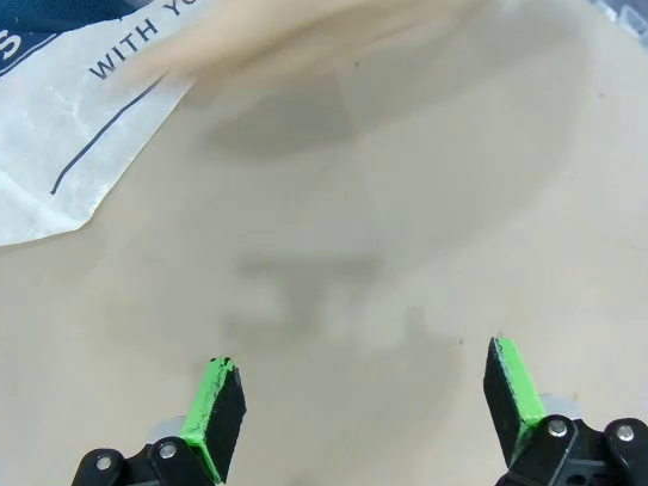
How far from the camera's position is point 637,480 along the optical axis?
0.215ft

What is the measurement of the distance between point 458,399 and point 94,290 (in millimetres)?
242

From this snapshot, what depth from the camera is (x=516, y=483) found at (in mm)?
73

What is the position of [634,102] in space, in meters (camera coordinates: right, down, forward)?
(0.265, -0.122, 0.291)

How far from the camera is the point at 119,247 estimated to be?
0.855 feet

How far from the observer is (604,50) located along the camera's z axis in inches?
11.78

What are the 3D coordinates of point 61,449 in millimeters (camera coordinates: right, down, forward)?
(-177, 139, 234)

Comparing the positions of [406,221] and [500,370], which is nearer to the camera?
[500,370]

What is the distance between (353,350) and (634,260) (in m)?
0.221

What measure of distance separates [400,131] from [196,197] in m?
0.139

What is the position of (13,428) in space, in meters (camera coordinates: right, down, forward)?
(-0.221, 0.130, 0.234)

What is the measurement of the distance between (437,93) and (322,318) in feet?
0.560

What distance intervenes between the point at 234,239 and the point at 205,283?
0.032 metres

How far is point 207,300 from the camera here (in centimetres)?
25.6

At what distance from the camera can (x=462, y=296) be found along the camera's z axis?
260mm

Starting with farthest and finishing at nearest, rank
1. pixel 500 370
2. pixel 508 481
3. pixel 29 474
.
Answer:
pixel 29 474 → pixel 500 370 → pixel 508 481

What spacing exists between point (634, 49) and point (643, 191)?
0.146 meters

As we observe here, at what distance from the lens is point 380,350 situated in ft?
0.829

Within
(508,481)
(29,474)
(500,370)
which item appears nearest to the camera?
(508,481)

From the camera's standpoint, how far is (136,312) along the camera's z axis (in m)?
0.253

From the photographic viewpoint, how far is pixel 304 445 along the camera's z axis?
241mm

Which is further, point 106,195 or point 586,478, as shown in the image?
point 106,195
